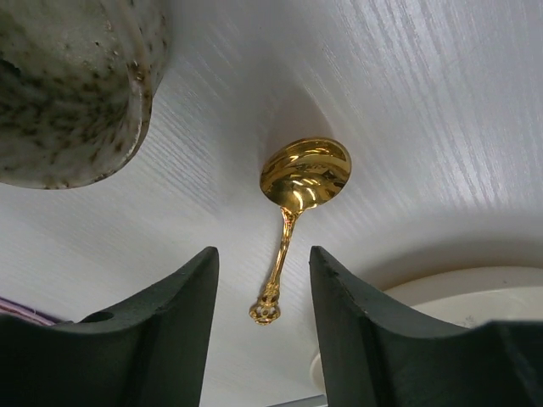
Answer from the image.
1. What depth would a depth sensor at the camera report for the speckled grey bowl at (68, 76), in centimetres?
Along the camera's viewing axis, the speckled grey bowl at (68, 76) is 10.6 centimeters out.
2. What is the Euclidean distance between the speckled grey bowl at (68, 76) and the gold spoon at (304, 174), in centimetres?
distance from the speckled grey bowl at (68, 76) to the gold spoon at (304, 174) is roughly 8.9 centimeters
3. In this picture, how far from the camera is the gold spoon at (304, 174), in centimetres?
Along the camera's viewing axis, the gold spoon at (304, 174) is 13.5 centimeters out.
